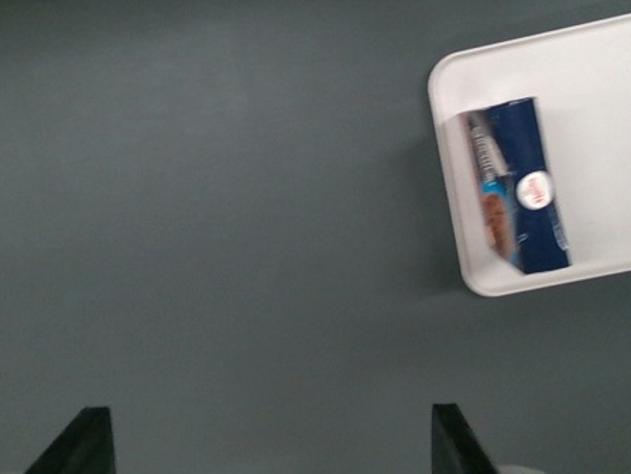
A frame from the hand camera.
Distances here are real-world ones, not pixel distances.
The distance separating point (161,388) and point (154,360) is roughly 33 millimetres.
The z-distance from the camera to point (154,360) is 597 millimetres.
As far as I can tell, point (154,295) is 587 millimetres from the camera.
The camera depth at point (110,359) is 599 millimetres.
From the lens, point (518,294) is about 565 millimetres away.
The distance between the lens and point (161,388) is 602 millimetres.
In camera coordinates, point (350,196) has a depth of 564 millimetres.
